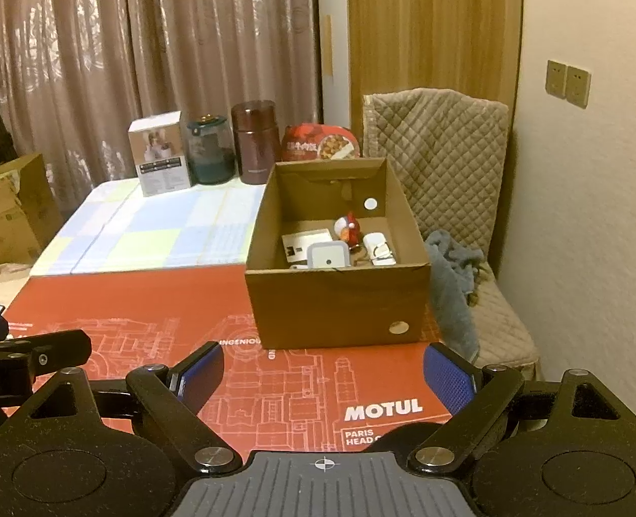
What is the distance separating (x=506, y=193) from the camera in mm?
1086

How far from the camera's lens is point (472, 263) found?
993mm

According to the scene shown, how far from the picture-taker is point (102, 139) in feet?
5.52

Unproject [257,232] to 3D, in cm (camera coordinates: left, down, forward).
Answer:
(8.2, -3.6, 51.0)

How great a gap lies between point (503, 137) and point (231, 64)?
124.1cm

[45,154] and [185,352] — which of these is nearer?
[185,352]

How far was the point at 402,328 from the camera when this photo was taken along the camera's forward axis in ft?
1.53

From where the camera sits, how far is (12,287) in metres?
1.05

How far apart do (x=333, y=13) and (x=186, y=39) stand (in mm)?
853

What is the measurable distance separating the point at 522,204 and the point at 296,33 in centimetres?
124.3

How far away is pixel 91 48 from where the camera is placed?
1.40 m

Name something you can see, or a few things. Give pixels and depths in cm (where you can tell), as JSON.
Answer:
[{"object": "quilted chair", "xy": [441, 151], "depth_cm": 95.2}, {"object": "red food pack", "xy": [319, 141], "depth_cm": 88.0}, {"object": "green glass jar", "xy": [210, 148]}, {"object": "red printed sheet", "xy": [134, 306], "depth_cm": 57.2}, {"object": "open cardboard box", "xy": [335, 306], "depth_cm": 44.2}, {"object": "white carton", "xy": [158, 158], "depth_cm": 85.4}]

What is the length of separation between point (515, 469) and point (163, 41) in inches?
74.35

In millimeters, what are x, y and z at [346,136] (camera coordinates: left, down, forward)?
(-67, -285, 851)

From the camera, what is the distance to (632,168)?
0.55 meters

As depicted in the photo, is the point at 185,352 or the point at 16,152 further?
the point at 16,152

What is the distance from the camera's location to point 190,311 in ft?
1.84

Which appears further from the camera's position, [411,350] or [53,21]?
[53,21]
